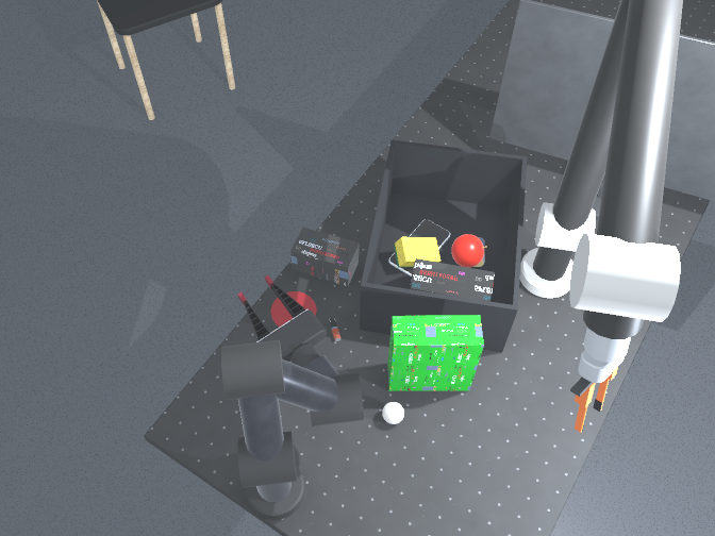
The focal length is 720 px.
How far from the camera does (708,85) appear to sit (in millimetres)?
1441

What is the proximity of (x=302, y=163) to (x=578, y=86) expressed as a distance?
5.008 feet

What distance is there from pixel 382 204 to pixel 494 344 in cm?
36.8

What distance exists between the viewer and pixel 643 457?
7.325 ft

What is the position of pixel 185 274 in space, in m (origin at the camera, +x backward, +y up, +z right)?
(-2.599, -0.025, -0.625)

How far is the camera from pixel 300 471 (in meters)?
1.331

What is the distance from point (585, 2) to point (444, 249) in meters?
1.038

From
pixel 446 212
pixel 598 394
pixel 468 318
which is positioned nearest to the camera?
pixel 598 394

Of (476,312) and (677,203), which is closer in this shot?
(476,312)

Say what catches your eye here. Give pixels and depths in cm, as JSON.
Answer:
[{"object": "box", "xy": [451, 280], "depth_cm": 148.9}, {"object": "monitor", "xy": [712, 111], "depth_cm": 148.1}]

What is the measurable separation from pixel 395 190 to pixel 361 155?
1223mm

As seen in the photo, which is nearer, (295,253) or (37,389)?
(295,253)

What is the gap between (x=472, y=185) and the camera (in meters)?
1.689

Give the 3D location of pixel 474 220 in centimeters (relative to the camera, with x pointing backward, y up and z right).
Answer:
(-170.8, 11.1, 27.3)

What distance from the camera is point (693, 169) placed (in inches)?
63.33

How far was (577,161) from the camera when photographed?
131.8cm

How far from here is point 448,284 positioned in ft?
4.878

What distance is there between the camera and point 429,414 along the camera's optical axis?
4.701 ft
